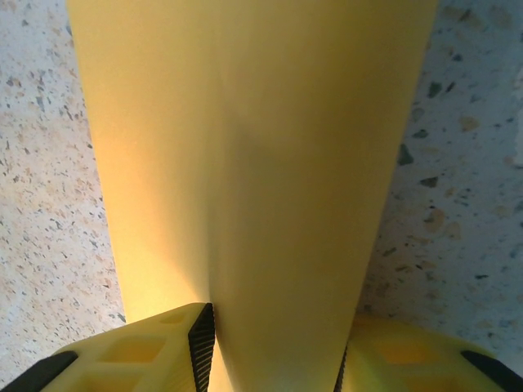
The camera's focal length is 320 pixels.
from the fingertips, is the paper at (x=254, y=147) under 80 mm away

yes

